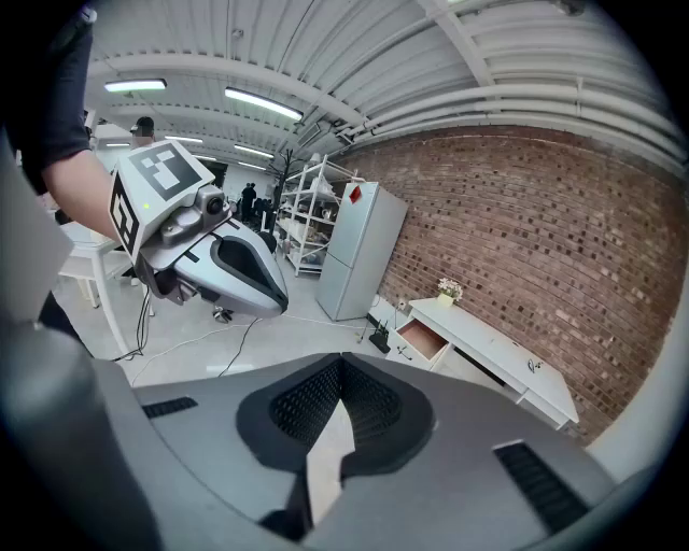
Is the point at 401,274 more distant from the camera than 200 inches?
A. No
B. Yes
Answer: A. No
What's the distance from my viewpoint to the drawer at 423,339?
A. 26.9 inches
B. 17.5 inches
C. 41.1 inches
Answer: C. 41.1 inches
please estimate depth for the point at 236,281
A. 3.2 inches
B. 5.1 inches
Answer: B. 5.1 inches
